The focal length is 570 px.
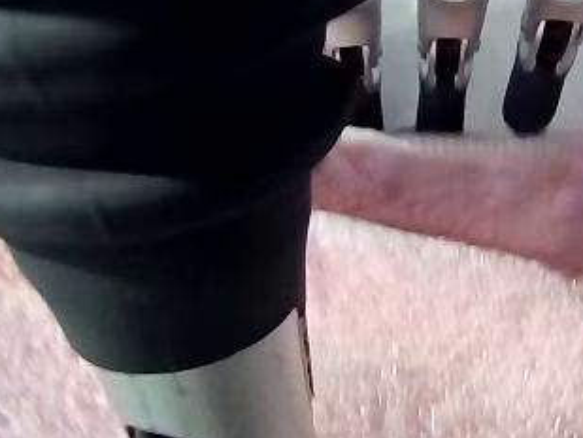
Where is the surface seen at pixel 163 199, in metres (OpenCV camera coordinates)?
(-0.012, -0.002, 0.056)

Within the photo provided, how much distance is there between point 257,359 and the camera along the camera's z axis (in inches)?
2.54

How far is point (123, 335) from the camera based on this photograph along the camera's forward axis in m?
0.06

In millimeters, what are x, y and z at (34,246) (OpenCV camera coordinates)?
(-26, 3, 61)

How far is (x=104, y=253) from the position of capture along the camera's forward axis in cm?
5.9

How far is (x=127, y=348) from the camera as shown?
6.3 centimetres

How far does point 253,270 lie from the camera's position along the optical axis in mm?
62

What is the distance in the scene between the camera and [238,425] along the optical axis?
66 mm

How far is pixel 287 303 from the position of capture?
0.214 feet

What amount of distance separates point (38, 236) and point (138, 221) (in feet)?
0.04

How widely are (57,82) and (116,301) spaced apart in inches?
0.91

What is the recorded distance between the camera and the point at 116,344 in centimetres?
6.4

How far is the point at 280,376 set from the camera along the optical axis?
0.07 metres

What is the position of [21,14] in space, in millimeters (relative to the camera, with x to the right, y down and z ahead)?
(-21, -16, 48)
